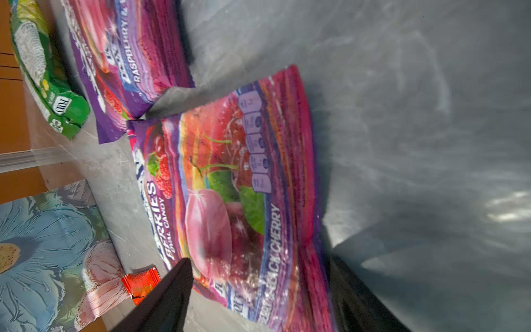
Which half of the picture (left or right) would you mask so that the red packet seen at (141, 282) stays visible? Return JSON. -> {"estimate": "right"}
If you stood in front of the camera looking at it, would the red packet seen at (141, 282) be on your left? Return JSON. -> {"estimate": "no"}
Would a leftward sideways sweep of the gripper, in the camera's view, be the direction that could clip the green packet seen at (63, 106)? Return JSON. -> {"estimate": "yes"}
